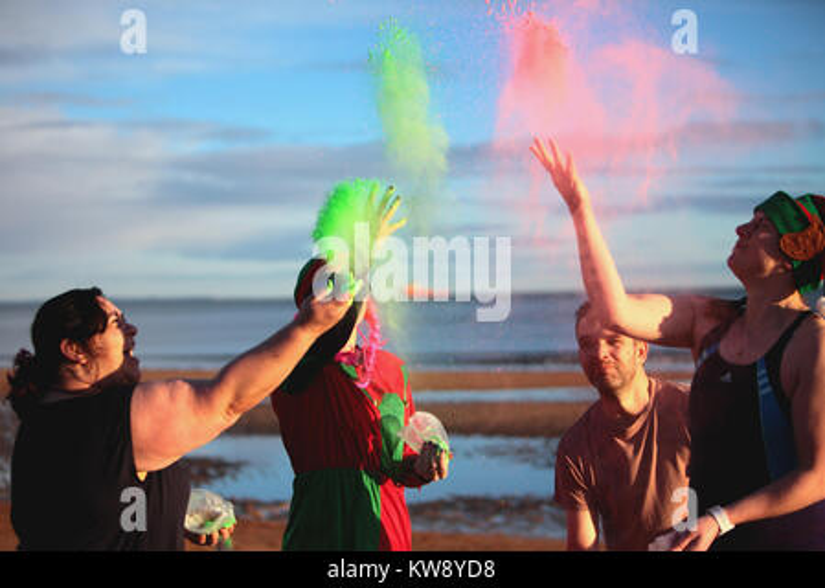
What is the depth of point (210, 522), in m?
3.400
